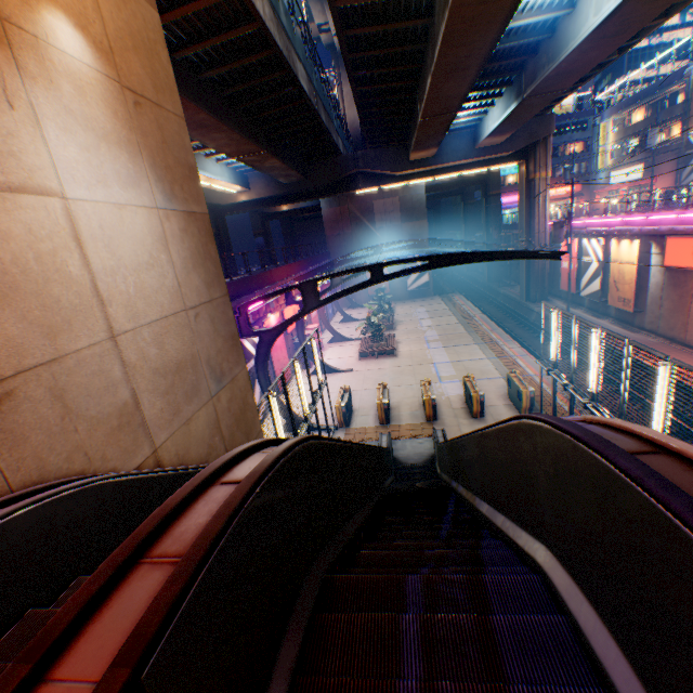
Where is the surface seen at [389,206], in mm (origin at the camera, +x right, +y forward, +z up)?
(5011, 40594, 16428)

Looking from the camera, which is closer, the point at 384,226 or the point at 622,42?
the point at 622,42

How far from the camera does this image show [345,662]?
180 centimetres

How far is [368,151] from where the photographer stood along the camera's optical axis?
30.0m

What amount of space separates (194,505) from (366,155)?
110 feet

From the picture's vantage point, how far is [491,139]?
26.5m

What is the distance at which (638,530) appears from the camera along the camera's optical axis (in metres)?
1.28

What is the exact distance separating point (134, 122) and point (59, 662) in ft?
18.9

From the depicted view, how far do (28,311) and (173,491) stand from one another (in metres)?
2.30

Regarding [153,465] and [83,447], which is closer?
[83,447]

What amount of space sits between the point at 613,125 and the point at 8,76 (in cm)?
5938

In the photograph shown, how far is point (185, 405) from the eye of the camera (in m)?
5.12

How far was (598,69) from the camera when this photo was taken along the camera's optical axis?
20406 millimetres

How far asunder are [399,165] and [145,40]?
2836cm

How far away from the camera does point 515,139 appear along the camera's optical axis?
93.4 ft

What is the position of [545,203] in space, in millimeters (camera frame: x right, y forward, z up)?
(17149, 29906, 12383)

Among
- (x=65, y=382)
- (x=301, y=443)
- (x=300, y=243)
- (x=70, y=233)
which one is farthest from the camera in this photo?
(x=300, y=243)

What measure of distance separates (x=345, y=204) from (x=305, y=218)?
2094 centimetres

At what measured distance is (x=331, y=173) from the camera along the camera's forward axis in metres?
30.9

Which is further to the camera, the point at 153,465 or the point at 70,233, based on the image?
the point at 153,465

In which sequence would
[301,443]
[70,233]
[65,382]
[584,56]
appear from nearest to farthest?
1. [301,443]
2. [65,382]
3. [70,233]
4. [584,56]

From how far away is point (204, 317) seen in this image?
585cm

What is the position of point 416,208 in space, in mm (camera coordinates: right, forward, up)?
(8132, 40344, 16074)
